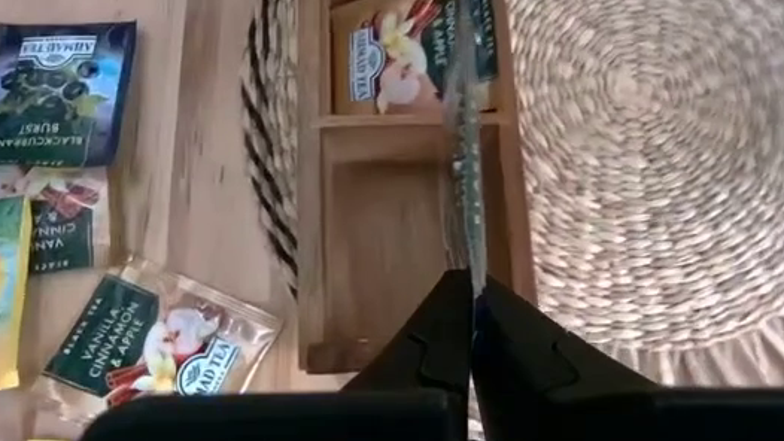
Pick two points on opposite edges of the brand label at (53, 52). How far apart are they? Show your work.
Actual size ≈ 3.4 cm
Opposite edges: (20, 52), (94, 52)
Size in pixels = 94 - 20 = 74 px
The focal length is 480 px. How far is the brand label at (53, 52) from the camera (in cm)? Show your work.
Distance from the camera = focal length · actual size / size in pixels = 480 · 3.4 / 74 = 22.1 cm
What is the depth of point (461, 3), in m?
0.188
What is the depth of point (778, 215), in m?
0.231
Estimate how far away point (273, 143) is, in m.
0.216
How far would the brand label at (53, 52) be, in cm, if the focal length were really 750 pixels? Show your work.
Distance from the camera = focal length · actual size / size in pixels = 750 · 3.4 / 74 = 34.5 cm
